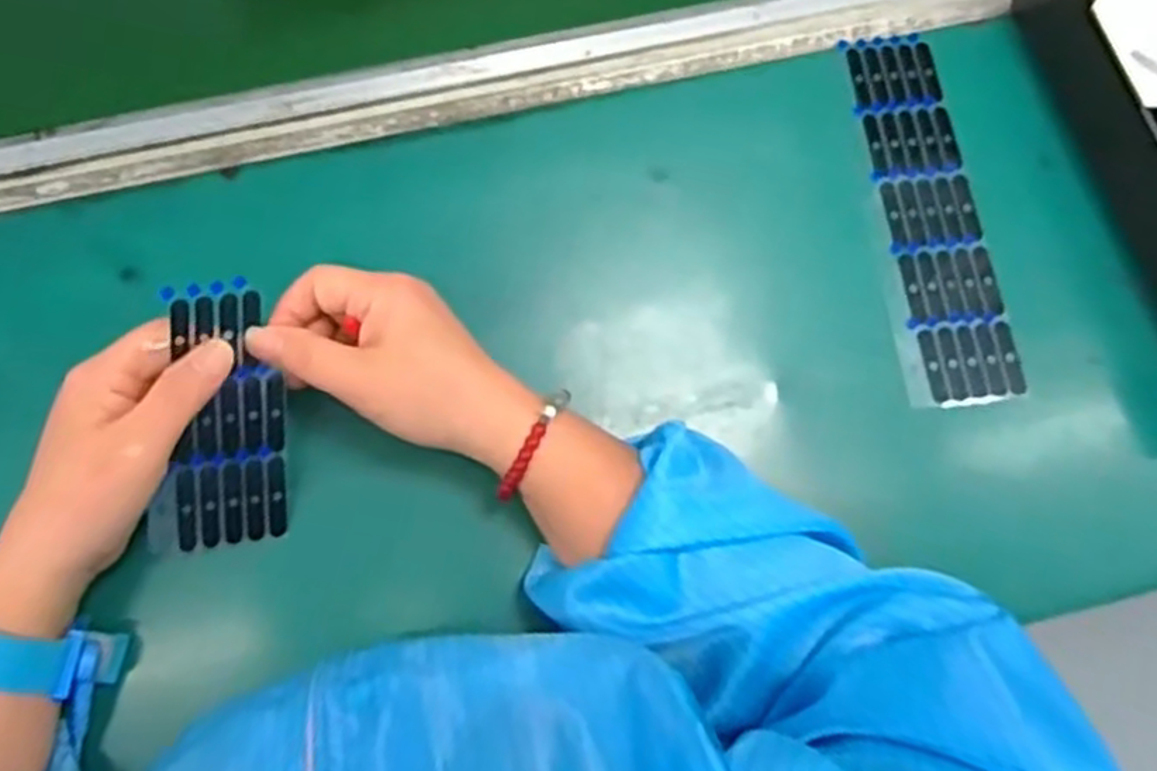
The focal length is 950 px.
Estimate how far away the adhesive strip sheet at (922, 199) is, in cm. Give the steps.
Opposite edges: (876, 39), (980, 403)
True span: about 19.5 cm
Span in the image = sqrt((980 - 876)^2 + (403 - 39)^2) = 379 px
Depth = focal length * true span / span in the image = 950 * 19.5 / 379 = 48.9 cm
